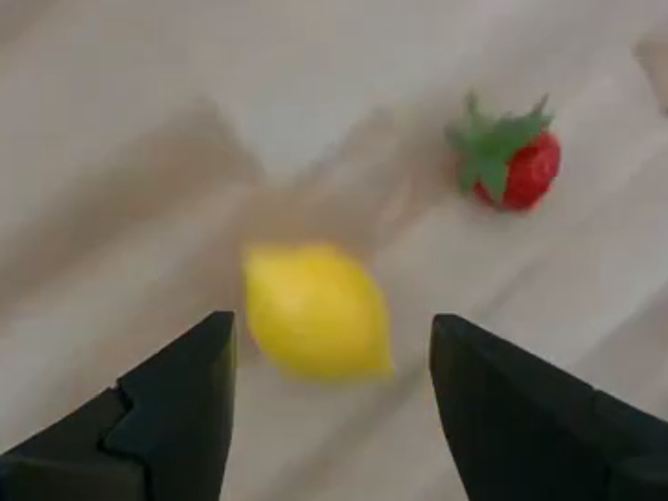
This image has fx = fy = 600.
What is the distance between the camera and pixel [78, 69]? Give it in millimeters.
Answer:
200 mm
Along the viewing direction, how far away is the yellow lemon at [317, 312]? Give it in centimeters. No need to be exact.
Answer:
20 cm
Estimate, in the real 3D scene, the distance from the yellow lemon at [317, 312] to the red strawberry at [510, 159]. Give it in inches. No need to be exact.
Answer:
4 in
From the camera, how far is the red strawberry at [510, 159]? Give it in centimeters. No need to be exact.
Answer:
22 cm
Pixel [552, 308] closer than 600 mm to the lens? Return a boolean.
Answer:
True
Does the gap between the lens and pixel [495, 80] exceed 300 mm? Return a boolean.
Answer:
False
